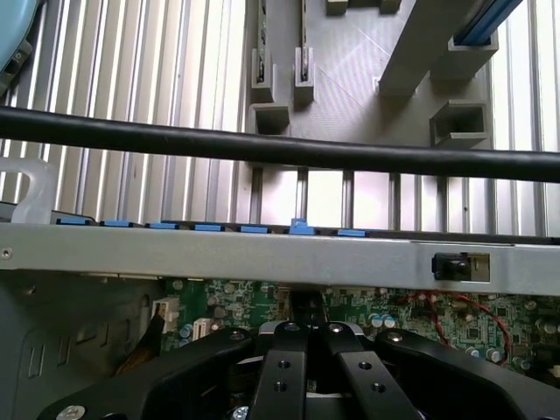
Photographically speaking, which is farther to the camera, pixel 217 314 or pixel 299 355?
pixel 217 314

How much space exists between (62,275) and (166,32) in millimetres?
256

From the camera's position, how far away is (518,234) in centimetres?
28.4

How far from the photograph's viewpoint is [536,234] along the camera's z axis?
28.3 cm

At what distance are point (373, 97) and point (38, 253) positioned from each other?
268 millimetres

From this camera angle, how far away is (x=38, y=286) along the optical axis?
0.15 m

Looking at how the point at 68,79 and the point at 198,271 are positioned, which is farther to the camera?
the point at 68,79

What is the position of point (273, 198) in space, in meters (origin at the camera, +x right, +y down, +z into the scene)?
(-0.005, -0.014, 0.298)

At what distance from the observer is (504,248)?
0.390 ft

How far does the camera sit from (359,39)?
0.30 m

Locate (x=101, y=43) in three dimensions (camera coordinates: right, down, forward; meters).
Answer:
(-0.170, -0.163, 0.325)

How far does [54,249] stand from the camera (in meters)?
0.13

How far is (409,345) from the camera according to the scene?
0.341ft

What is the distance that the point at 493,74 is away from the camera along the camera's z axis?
0.30m

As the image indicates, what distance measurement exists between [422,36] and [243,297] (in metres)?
0.22

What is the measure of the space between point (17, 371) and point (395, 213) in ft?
0.87

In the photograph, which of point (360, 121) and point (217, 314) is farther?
point (360, 121)
